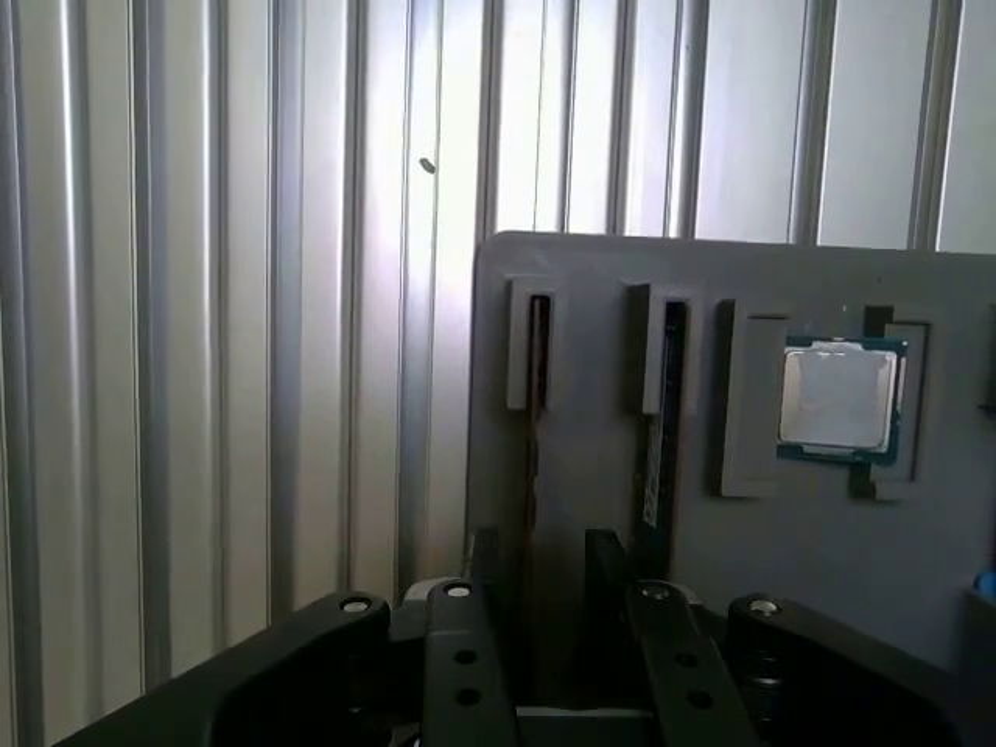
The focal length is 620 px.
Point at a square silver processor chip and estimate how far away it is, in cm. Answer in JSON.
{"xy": [842, 389], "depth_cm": 17.9}
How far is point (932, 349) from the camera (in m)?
0.178
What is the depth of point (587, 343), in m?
0.181
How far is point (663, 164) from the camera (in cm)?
18.7
